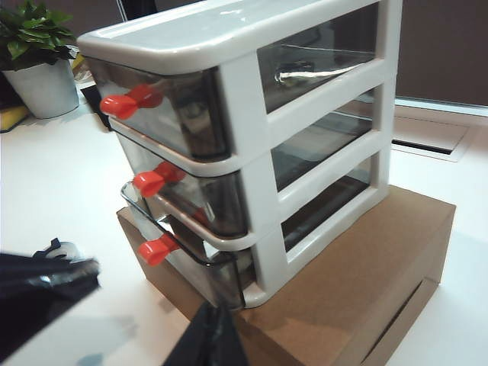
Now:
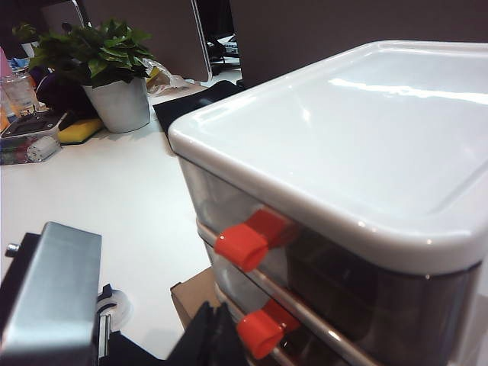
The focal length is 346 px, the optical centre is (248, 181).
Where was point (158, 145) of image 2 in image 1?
[89, 124]
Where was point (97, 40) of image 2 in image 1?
[15, 21]
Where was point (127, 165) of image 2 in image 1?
[60, 145]
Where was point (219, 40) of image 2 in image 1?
hidden
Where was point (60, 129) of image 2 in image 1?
out of view
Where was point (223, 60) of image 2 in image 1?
hidden
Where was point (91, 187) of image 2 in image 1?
[25, 167]
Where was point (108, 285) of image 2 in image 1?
[56, 239]
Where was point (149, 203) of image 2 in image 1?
[88, 172]
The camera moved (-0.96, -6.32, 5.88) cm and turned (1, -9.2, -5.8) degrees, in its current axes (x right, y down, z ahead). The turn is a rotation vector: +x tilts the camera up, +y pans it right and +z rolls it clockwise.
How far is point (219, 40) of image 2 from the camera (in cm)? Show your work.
In image 1: hidden, so can't triangulate
Depth ≈ 161.5 cm
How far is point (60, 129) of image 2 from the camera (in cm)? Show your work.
In image 1: out of view, so can't triangulate
Depth ≈ 90.7 cm
